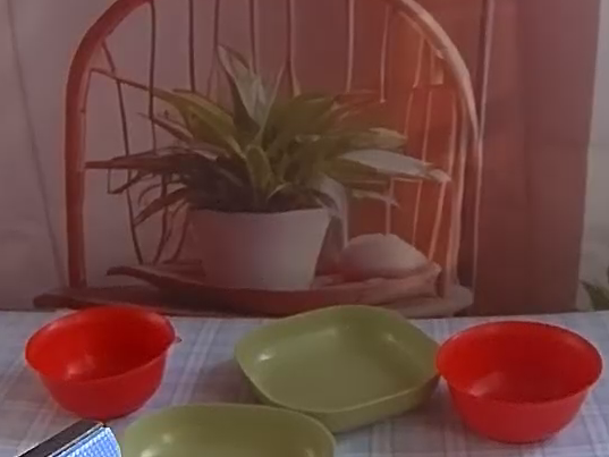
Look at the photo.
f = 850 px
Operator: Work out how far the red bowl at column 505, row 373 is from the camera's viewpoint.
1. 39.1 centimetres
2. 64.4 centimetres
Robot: 2
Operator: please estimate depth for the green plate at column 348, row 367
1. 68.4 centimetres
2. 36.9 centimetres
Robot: 1
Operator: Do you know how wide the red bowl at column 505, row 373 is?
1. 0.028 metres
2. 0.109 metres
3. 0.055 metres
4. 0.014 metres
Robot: 2
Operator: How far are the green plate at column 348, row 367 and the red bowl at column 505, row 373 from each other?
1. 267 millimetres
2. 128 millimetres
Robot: 2
